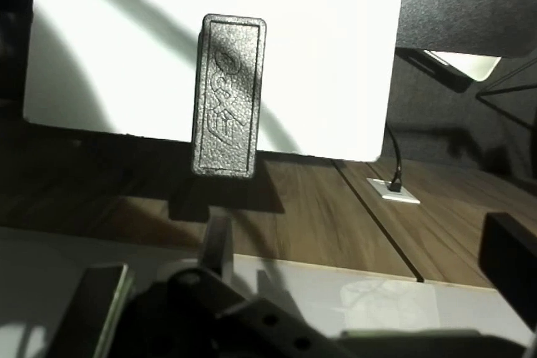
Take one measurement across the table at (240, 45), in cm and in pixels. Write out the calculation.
True size ≈ 29.9 cm
Edges: (33, 25), (393, 61)
Size in pixels = √((393 − 33)² + (61 − 25)²) = 362 px
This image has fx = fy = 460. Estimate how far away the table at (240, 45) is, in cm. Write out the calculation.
Distance from the camera = focal length × true size ÷ size in pixels = 460 × 29.9 ÷ 362 = 38.0 cm
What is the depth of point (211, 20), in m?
0.36
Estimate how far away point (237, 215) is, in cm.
72.2
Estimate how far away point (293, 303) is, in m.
0.50
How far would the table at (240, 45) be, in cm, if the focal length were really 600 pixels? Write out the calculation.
Distance from the camera = focal length × true size ÷ size in pixels = 600 × 29.9 ÷ 362 = 49.6 cm
